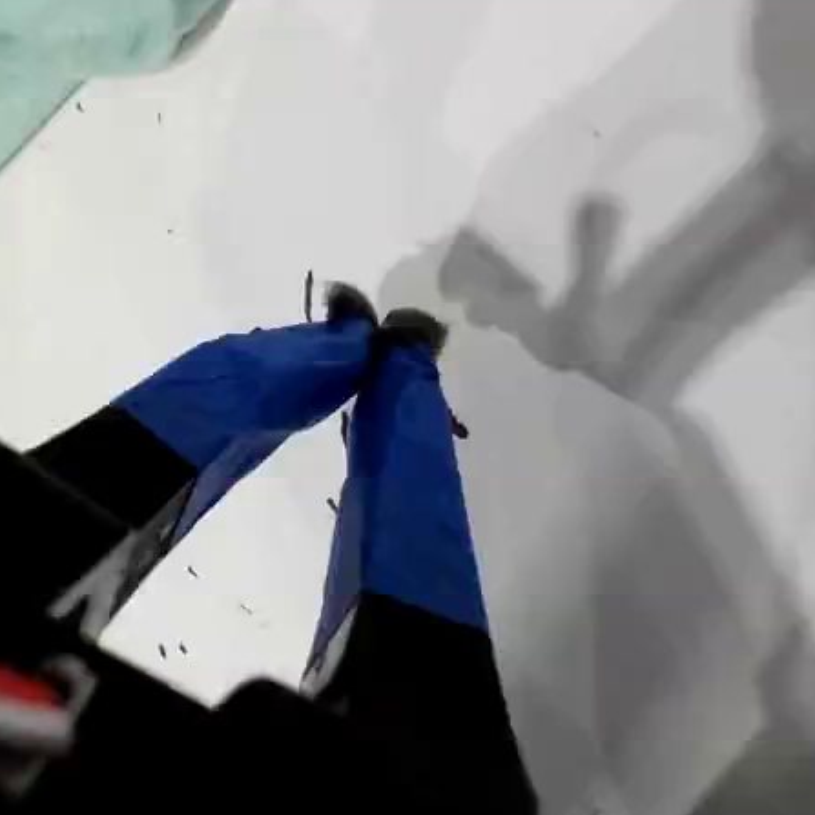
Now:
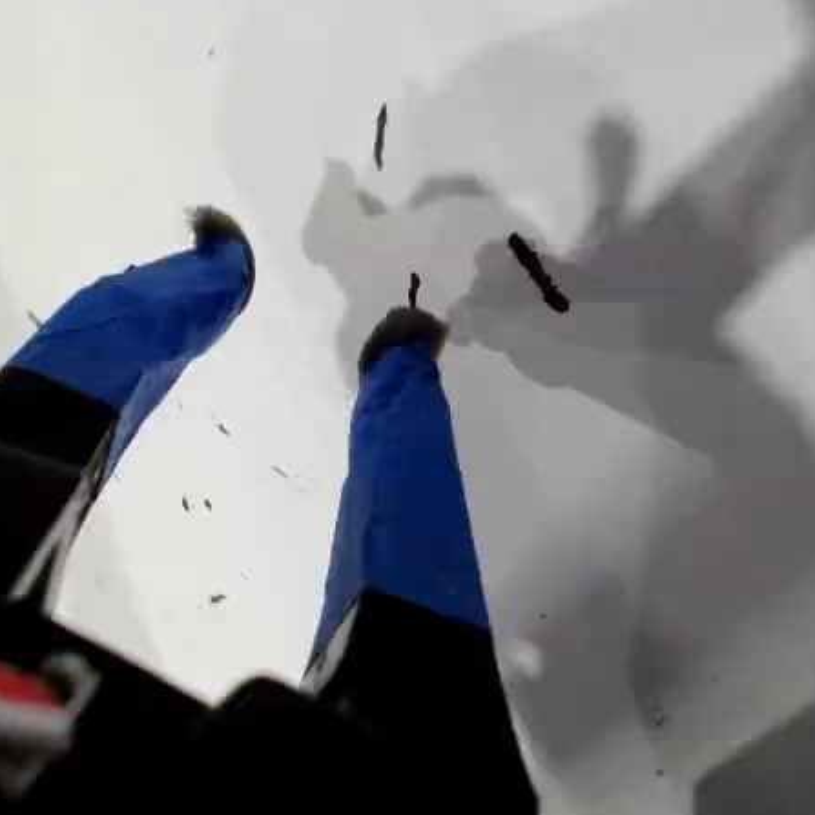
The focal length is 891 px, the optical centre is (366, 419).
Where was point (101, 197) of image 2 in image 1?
[90, 385]
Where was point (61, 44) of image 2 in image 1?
[53, 265]
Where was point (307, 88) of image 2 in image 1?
[248, 276]
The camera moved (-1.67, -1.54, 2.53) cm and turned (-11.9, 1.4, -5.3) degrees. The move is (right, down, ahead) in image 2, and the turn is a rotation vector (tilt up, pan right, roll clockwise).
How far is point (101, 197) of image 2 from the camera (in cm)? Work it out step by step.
In image 1: (90, 385)
Lens distortion: small
Corrected for the turn = (90, 385) rotated by (11.9, -1.4, 5.3) degrees = (70, 167)
Shift in x = 70 - 101 = -31 px
Pixels from centre = 70 - 366 = -296 px
Depth = (focal length * move right - pixels from centre * move ahead) / shift = (891 * (-1.67) - (-296) * 2.53) / (-31) = (-1487.97 - (-748.88)) / (-31) = -739.09 / (-31) = 23.8 cm
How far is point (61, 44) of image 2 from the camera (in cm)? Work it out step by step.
In image 1: (53, 265)
Lens distortion: small
Corrected for the turn = (53, 265) rotated by (11.9, -1.4, 5.3) degrees = (33, 30)
Shift in x = 33 - 61 = -28 px
Pixels from centre = 33 - 366 = -333 px
Depth = (focal length * move right - pixels from centre * move ahead) / shift = (891 * (-1.67) - (-333) * 2.53) / (-28) = (-1487.97 - (-842.49)) / (-28) = -645.48 / (-28) = 23.1 cm
